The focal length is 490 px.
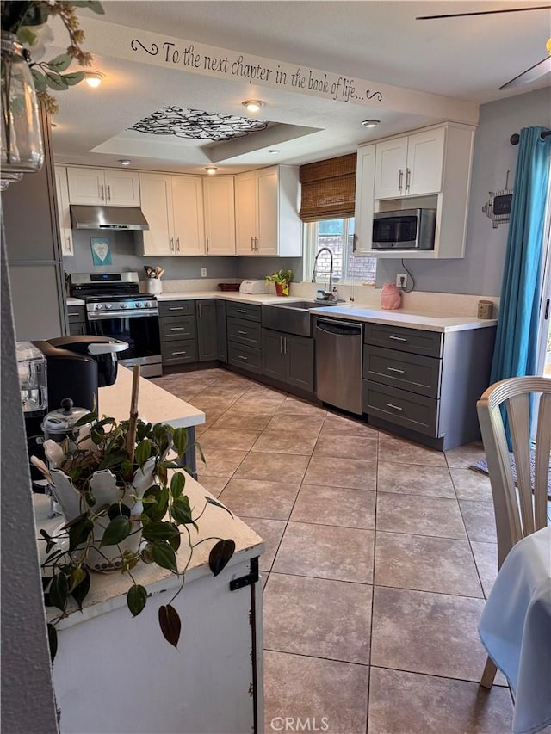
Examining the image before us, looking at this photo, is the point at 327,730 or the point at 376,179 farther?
the point at 376,179

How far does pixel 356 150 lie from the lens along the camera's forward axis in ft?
14.7

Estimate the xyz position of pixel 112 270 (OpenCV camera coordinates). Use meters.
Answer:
(-1.99, -1.18, 5.95)

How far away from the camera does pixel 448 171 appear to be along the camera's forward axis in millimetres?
3643

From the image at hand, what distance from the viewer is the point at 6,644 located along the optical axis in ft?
1.65

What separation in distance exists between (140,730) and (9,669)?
22.0 inches

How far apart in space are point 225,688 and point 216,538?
0.31 m

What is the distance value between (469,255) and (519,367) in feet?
3.25

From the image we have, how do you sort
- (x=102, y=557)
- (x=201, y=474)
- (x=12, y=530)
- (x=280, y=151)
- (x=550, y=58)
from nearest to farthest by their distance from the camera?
1. (x=12, y=530)
2. (x=102, y=557)
3. (x=550, y=58)
4. (x=201, y=474)
5. (x=280, y=151)

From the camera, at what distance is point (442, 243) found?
3764 millimetres

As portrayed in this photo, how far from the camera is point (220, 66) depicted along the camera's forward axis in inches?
103

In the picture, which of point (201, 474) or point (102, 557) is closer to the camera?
point (102, 557)

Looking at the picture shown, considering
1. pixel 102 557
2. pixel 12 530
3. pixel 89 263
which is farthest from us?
pixel 89 263

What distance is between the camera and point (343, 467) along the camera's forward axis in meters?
3.37

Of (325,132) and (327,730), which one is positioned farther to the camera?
(325,132)

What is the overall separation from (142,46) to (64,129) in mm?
1698

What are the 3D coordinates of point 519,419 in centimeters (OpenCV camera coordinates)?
(78, 17, 157)

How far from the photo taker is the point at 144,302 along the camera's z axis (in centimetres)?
551

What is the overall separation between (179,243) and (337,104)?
11.2 feet

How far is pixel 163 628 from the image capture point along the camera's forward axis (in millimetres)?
823

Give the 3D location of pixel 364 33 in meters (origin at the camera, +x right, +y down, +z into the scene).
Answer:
(0.44, -1.65, 2.42)

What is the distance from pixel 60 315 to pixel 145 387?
0.93m

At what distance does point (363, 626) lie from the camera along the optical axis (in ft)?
6.38
